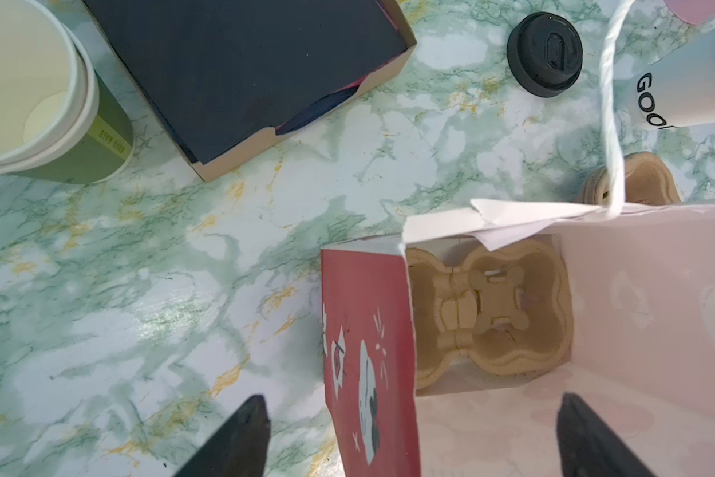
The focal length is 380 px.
The paper bag at x=700, y=351: still ahead of the fingertips after they advance 0.08m in the direction they face? Answer yes or no.
=> Yes
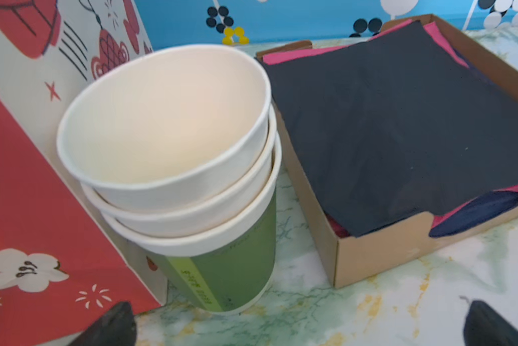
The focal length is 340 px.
The green paper cup at x=232, y=261: still ahead of the fingertips after they advance 0.09m in the direction they face? Answer yes or no.
=> No
